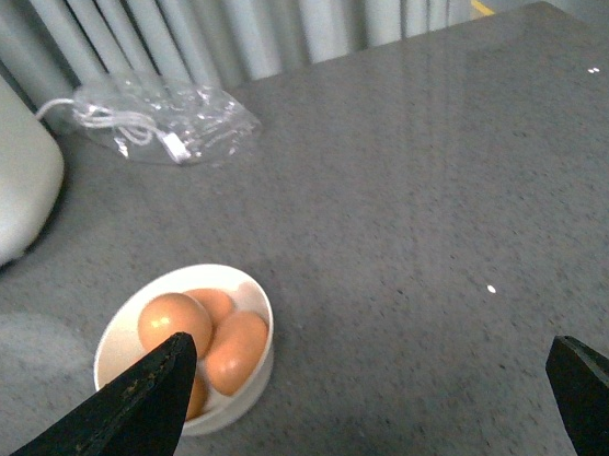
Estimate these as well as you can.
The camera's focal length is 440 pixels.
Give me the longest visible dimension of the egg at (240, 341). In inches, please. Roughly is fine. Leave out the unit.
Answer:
2
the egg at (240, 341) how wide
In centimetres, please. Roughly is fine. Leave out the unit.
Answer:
3
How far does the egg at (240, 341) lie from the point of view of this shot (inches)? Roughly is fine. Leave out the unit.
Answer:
11
